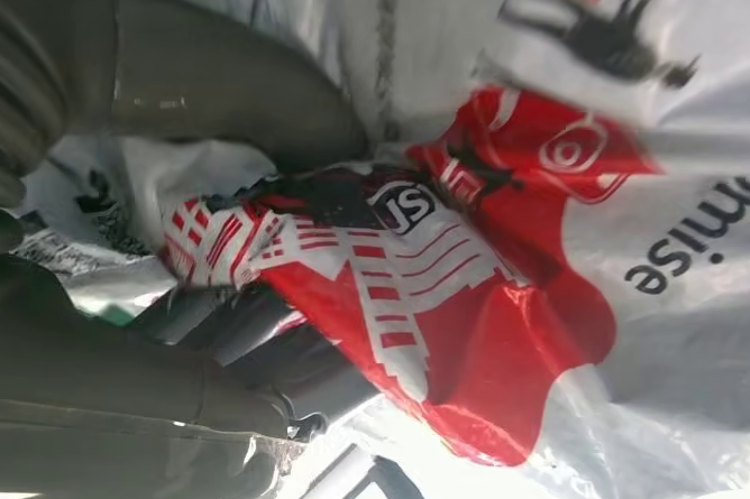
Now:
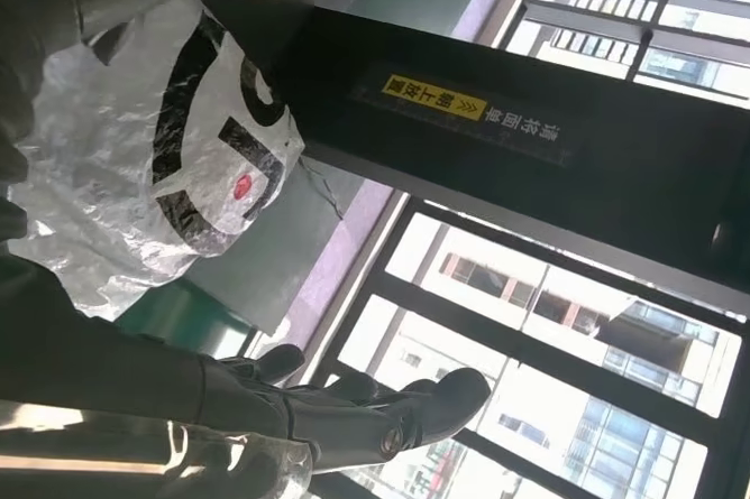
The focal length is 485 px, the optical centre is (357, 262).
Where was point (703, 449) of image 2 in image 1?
out of view
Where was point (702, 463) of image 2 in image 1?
out of view
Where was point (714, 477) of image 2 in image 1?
out of view
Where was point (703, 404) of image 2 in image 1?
out of view
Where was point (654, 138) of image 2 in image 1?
out of view
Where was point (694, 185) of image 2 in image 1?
out of view
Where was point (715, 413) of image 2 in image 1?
out of view
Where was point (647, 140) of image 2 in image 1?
out of view
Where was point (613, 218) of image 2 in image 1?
out of view
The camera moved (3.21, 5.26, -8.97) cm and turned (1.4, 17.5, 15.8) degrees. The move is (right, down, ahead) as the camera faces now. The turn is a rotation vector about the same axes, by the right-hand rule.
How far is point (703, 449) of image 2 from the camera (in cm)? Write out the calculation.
In image 1: out of view, so can't triangulate
Depth by eye ~ 163.0 cm
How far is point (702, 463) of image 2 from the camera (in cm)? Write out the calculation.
In image 1: out of view, so can't triangulate
Depth by eye ~ 161.5 cm
